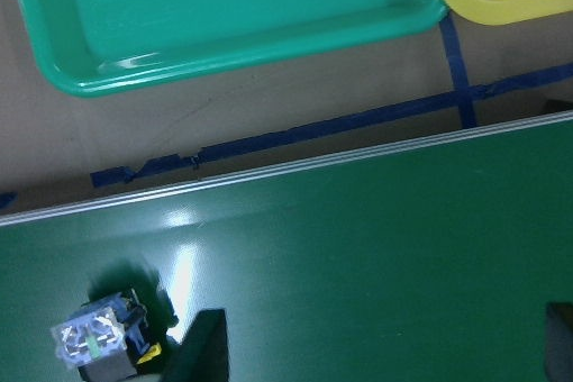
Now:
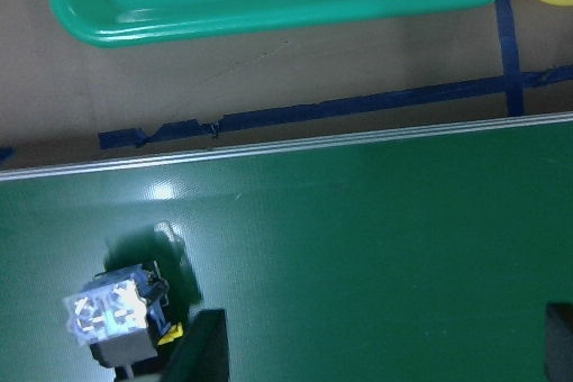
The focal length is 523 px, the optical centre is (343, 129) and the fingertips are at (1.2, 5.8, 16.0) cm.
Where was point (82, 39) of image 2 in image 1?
[67, 92]
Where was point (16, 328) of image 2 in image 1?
[11, 357]
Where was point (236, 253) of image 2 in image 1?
[206, 276]
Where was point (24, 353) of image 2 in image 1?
[20, 379]
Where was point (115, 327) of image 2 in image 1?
[98, 350]
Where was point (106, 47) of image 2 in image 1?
[90, 97]
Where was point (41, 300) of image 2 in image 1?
[32, 331]
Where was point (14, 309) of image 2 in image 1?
[8, 340]
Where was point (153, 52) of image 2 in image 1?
[133, 97]
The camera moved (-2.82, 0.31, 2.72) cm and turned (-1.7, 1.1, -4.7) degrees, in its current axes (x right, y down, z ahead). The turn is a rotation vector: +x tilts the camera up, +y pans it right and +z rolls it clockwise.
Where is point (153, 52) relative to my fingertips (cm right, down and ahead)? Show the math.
Match in image 1: (133, 97)
Lens distortion: small
With the camera's turn undone = (133, 97) rotated by (1.7, -1.1, 4.7) degrees = (125, 63)
Shift in x = 125 - 153 = -28 px
Pixels from centre = 125 - 343 = -218 px
Depth = (focal length * move right - pixels from centre * move ahead) / shift = (523 * (-2.82) - (-218) * 2.72) / (-28) = (-1474.86 - (-592.96)) / (-28) = -881.9 / (-28) = 31.5 cm
Right of the camera = (x - centre x) * depth / focal length = (153 - 343) * 31.5 / 523 = -11.4 cm
Down from the camera = (y - centre y) * depth / focal length = (52 - 129) * 31.5 / 523 = -4.6 cm
Offset = (right, down, depth) - fingertips = (-11.4, -4.6, 31.5) - (1.2, 5.8, 16.0) = (-12.6, -10.4, 15.5) cm
Between the fingers? no
